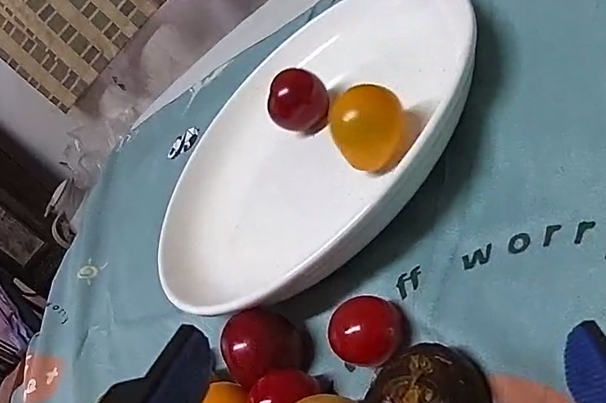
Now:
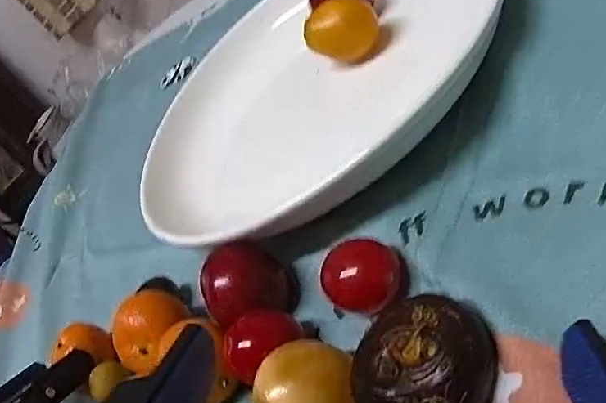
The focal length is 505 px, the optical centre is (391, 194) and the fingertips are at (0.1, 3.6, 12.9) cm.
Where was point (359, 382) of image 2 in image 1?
out of view
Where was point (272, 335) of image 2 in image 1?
[290, 392]
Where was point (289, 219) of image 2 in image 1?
[297, 283]
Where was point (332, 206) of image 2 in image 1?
[336, 267]
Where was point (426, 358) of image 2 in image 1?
out of view
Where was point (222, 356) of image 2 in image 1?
out of view
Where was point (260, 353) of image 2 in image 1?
out of view
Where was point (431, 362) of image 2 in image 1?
out of view
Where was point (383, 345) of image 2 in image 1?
[386, 394]
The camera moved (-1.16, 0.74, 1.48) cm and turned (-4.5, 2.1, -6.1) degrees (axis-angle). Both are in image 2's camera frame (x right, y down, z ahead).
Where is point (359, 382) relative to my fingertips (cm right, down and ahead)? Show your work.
In image 1: out of view, so can't triangulate
Estimated depth ~ 14.3 cm
Right of the camera ~ -1.0 cm
Down from the camera ~ 5.6 cm
Offset = (right, down, depth) - fingertips = (-1.0, 5.6, 14.3) - (0.1, 3.6, 12.9) = (-1.1, 2.0, 1.4) cm
Would the fingertips close on that exact spot? no
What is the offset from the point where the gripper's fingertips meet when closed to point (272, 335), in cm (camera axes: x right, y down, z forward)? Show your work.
In image 1: (290, 392)
Lens distortion: too large to triangulate
Estimated depth ~ 17.7 cm
Right of the camera ~ -4.4 cm
Down from the camera ~ 5.2 cm
Offset = (right, down, depth) - fingertips = (-4.4, 5.2, 17.7) - (0.1, 3.6, 12.9) = (-4.5, 1.6, 4.8) cm
Would the fingertips close on that exact spot? no
